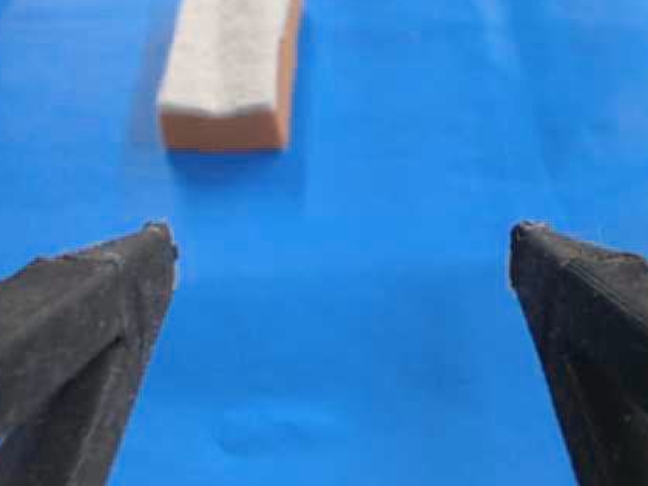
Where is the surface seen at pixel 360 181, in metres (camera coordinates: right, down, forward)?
(0.017, -0.028, 0.450)

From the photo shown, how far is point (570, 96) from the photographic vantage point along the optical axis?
1.549 ft

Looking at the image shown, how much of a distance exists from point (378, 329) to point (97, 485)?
272 mm

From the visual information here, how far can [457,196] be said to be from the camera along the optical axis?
1.445 ft

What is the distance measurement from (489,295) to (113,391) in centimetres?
28.4

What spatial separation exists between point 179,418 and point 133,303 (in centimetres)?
25.2

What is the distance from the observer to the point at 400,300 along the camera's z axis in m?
0.41

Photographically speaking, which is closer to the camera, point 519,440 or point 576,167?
point 519,440

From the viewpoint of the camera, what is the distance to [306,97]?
0.48 metres

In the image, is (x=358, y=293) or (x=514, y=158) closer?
(x=358, y=293)

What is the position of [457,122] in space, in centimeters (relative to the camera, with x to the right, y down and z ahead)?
(6.4, -5.8, 46.9)

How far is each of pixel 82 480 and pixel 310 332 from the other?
0.902 feet

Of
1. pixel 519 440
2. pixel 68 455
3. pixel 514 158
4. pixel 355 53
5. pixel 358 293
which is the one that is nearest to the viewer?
pixel 68 455

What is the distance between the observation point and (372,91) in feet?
1.59

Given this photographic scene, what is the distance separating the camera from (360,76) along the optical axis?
49.2 cm

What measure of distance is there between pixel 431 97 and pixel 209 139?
111mm

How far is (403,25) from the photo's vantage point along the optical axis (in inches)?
20.19

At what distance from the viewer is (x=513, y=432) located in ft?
1.22

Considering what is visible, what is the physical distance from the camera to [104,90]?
49.8cm

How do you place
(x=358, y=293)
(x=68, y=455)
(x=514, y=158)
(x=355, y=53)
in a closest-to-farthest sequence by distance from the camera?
(x=68, y=455) → (x=358, y=293) → (x=514, y=158) → (x=355, y=53)

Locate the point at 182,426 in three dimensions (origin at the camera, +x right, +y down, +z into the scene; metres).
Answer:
(-0.055, 0.072, 0.386)

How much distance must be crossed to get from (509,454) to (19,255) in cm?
22.7

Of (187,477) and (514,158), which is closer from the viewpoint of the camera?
(187,477)
